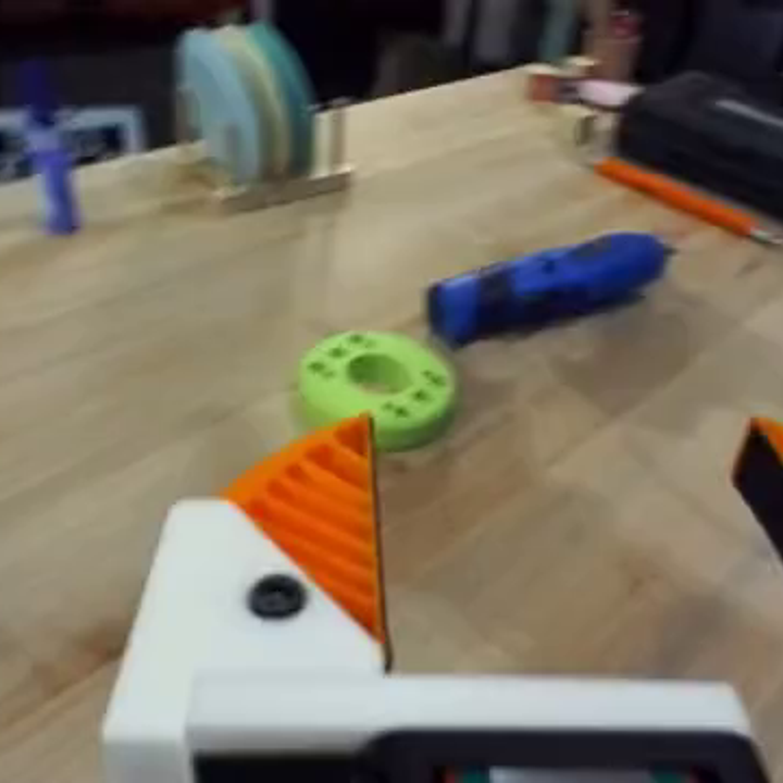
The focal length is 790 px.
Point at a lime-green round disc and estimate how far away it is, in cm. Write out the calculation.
Location: (373, 373)
Endpoints: (301, 363), (450, 412)
Size in pixels = sqrt((450 - 301)**2 + (412 - 363)**2) = 157 px
Real size ~ 8.9 cm
Distance from the camera = focal length * real size / size in pixels = 790 * 8.9 / 157 = 44.8 cm
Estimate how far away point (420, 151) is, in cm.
76.2
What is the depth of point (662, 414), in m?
0.49
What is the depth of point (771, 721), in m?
0.34
